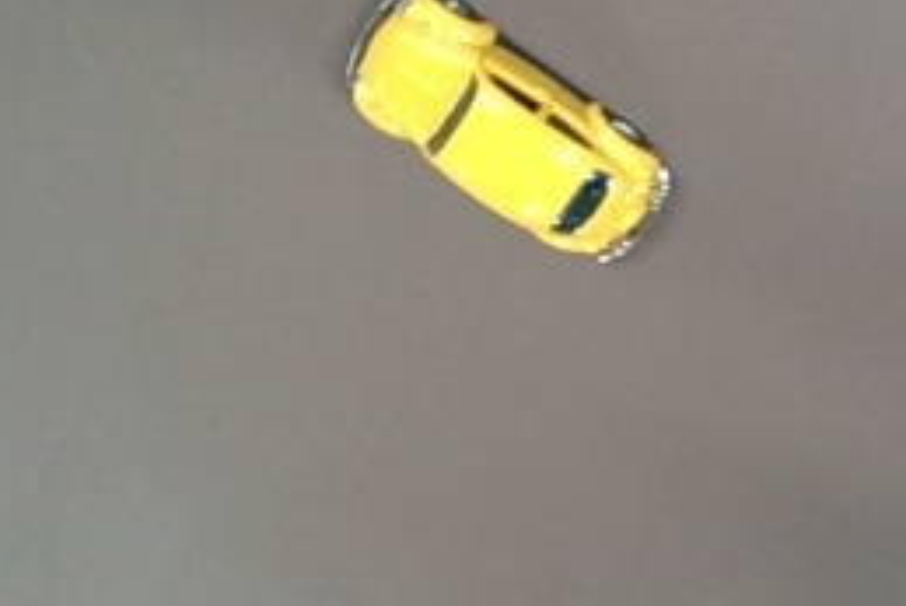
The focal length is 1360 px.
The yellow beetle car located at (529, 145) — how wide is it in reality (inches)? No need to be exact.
2 inches
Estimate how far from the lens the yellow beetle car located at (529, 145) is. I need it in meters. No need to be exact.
0.43 meters
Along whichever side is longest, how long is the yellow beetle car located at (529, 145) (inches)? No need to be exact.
4 inches
